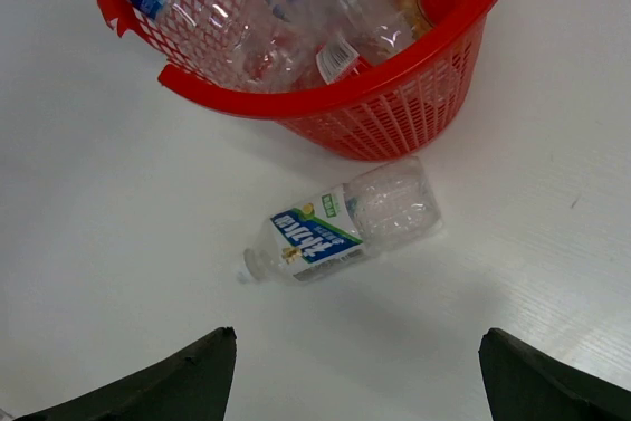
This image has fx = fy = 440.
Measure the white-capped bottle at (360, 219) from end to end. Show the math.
Physical span ≈ 18.9 cm
Endpoints: (238, 271), (430, 190)
Apparent span = sqrt((430 - 238)^2 + (271 - 190)^2) = 208 px
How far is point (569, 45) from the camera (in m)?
0.390
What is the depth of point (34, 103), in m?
0.536
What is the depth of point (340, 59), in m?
0.258
